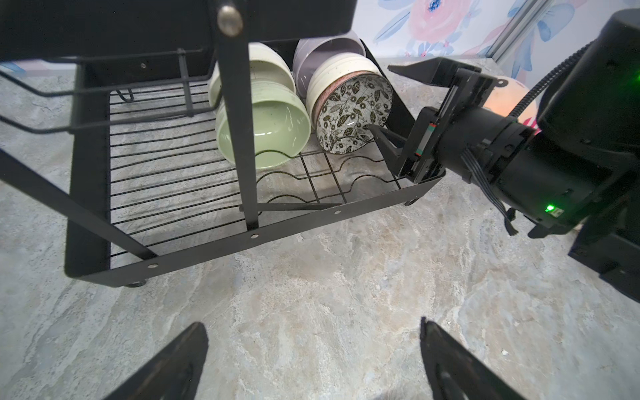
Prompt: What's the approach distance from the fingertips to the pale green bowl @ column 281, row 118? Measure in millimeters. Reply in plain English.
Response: Moving straight along its axis, the tool tip reaches the level of the pale green bowl @ column 281, row 118 after 246mm.

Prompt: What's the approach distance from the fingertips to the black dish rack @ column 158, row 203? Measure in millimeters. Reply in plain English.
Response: Moving straight along its axis, the tool tip reaches the level of the black dish rack @ column 158, row 203 after 195mm.

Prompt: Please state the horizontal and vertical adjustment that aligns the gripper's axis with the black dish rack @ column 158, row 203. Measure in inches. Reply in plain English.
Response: To center the black dish rack @ column 158, row 203 on the tool axis, the gripper moves 7.9in left and 1.6in down.

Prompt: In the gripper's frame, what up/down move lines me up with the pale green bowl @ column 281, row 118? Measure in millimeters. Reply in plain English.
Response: The TCP, moving up or down in the gripper's frame to center on the pale green bowl @ column 281, row 118, needs to go 48mm up.

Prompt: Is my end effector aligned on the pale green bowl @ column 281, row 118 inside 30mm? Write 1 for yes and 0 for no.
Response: 0

